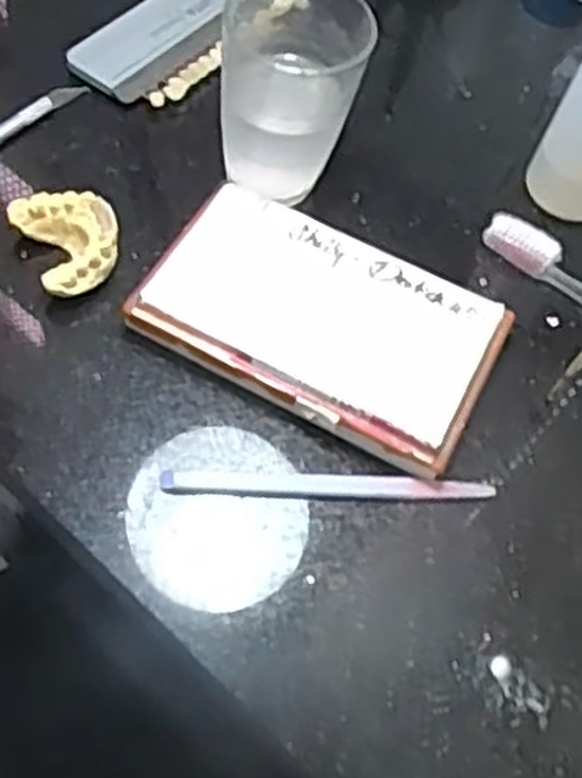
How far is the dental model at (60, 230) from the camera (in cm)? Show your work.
Edges: (9, 225), (119, 225)
Physical size across the view ≈ 5.2 cm
Apparent size = 119 − 9 = 110 px
Focal length ≈ 910 px
Depth = focal length × physical size / apparent size = 910 × 5.2 / 110 = 43.0 cm
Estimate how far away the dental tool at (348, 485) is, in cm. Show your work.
Edges: (159, 487), (495, 491)
Physical size across the view ≈ 14.1 cm
Apparent size = √((495 − 159)² + (491 − 487)²) = 336 px
Depth = focal length × physical size / apparent size = 910 × 14.1 / 336 = 38.2 cm
